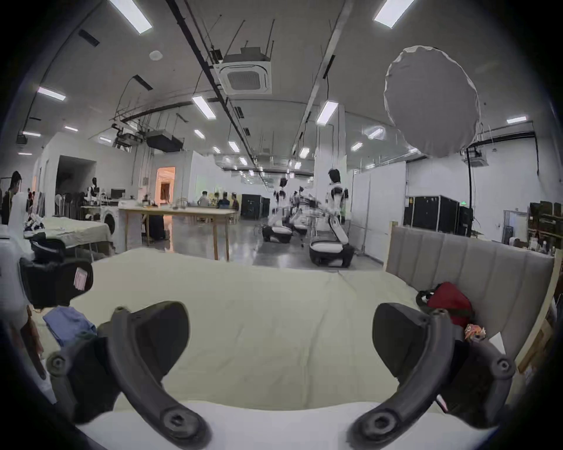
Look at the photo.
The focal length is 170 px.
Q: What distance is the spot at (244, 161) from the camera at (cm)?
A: Somewhere near 820.5 centimeters.
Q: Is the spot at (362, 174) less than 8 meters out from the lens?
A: yes
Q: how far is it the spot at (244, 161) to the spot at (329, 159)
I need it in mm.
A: Roughly 4574 millimeters in a straight line.
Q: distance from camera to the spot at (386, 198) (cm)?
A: The spot at (386, 198) sits about 259.0 centimeters away.
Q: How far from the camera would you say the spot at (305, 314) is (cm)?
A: I'd say 57.5 centimeters.
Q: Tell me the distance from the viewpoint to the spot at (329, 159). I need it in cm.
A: 575.0 centimeters or so.
